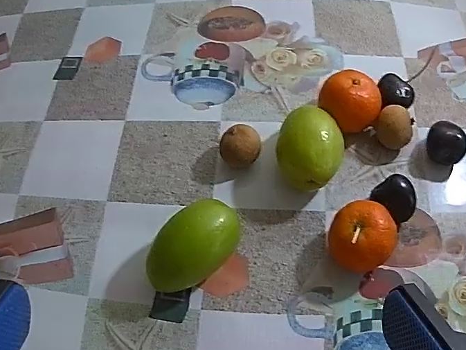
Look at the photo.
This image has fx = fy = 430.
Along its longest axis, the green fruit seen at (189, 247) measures 57 mm.
